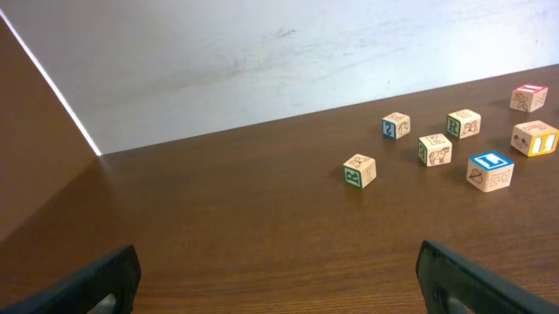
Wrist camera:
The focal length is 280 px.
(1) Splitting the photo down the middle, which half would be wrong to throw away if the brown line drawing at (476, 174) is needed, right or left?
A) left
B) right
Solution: B
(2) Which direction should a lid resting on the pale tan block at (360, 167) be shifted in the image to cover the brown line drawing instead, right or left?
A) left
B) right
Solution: B
